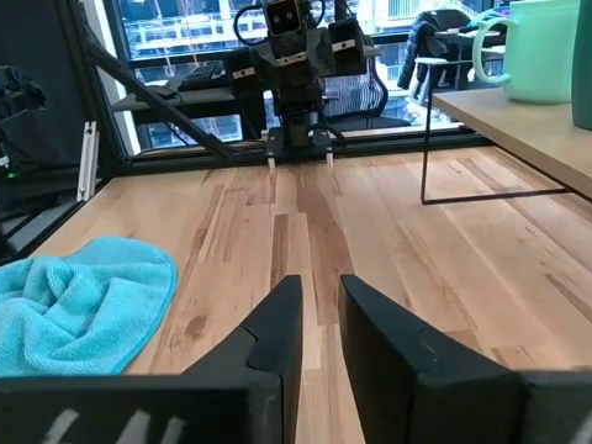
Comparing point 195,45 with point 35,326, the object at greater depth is point 195,45.
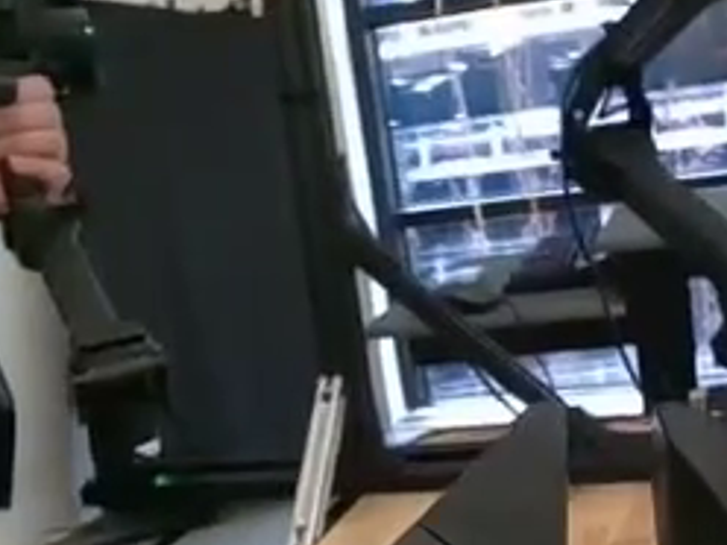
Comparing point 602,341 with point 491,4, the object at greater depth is point 491,4.
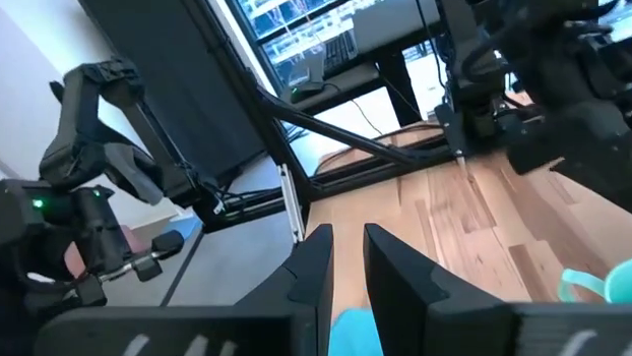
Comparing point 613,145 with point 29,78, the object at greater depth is point 29,78.
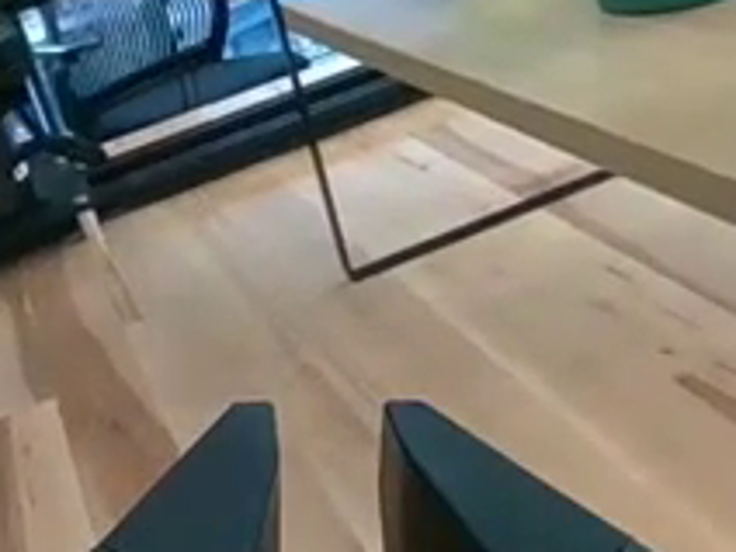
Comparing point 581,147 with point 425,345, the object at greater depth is point 425,345.
